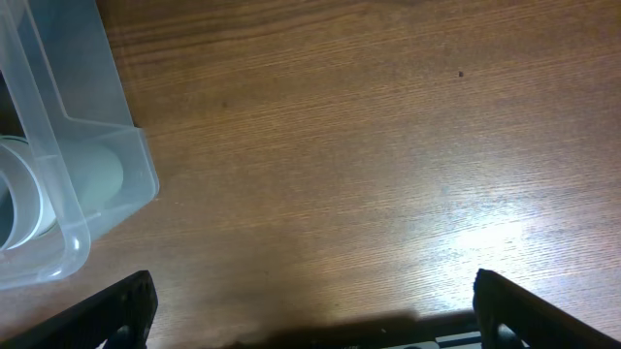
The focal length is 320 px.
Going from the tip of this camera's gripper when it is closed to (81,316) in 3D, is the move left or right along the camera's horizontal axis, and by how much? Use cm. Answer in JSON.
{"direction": "left", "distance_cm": 4.8}

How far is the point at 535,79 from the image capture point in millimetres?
288

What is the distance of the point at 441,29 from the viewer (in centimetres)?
28.4

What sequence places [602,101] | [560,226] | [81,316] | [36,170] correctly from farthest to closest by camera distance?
1. [560,226]
2. [602,101]
3. [36,170]
4. [81,316]

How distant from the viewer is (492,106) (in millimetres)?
294

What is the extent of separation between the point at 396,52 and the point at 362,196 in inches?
5.46

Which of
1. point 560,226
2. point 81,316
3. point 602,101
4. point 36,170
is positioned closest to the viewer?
point 81,316

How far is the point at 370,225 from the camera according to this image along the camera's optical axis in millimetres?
318

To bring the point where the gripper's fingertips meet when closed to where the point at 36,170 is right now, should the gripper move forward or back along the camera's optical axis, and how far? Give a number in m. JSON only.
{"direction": "forward", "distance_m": 0.103}

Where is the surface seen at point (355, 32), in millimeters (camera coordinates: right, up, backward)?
(44, 130, -287)

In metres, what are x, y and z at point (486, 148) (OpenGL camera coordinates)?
(0.172, 0.024, -0.300)

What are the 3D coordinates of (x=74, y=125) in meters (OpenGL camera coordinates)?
(-0.221, 0.046, -0.295)

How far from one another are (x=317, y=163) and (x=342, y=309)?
16.0cm

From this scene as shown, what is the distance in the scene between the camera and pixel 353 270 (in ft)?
1.073

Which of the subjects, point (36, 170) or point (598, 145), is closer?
point (36, 170)

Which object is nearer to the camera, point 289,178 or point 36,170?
point 36,170

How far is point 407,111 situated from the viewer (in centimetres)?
29.7

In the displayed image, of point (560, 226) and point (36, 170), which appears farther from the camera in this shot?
point (560, 226)

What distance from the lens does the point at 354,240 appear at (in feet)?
1.055

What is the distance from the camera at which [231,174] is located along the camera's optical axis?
12.38 inches

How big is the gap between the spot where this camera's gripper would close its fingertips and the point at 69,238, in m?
0.156

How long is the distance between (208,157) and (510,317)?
285mm

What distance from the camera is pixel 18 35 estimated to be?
0.561 feet

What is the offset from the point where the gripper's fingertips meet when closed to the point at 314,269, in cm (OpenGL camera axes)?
(0.8, -6.6, -23.4)

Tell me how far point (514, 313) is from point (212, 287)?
0.317 metres

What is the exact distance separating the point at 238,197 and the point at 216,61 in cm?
13.2

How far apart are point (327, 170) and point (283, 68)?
0.345ft
